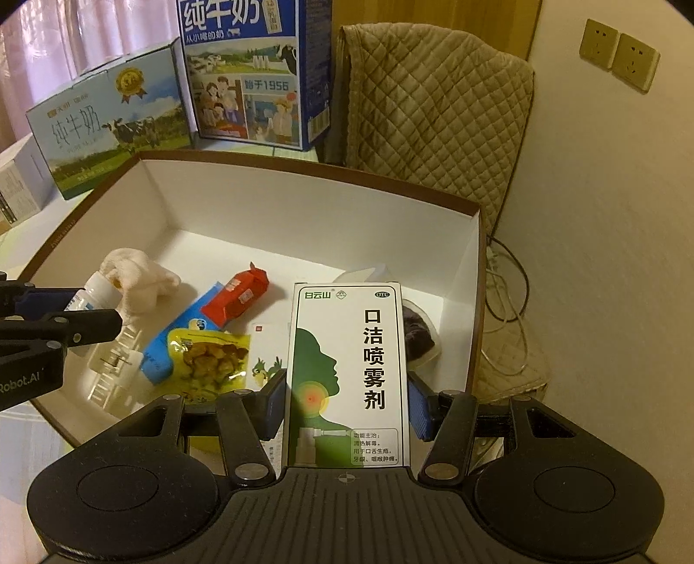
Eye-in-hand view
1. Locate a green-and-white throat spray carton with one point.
[347, 372]
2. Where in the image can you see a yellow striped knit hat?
Not in this picture.
